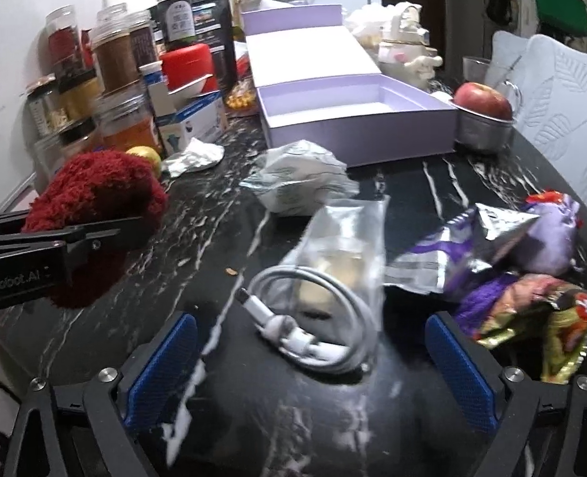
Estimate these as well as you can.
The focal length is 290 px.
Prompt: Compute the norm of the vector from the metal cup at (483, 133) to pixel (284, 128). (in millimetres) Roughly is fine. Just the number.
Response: 230

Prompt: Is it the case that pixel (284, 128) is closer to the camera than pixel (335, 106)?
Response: yes

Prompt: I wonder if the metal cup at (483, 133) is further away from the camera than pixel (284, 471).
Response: yes

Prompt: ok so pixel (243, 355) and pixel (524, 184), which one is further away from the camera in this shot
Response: pixel (524, 184)

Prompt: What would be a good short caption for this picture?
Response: Robot grippers over a cluttered black marbled table

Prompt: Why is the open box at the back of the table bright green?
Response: The open box is actually light purple, not green.

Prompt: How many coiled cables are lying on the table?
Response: There is one coiled cable on the table.

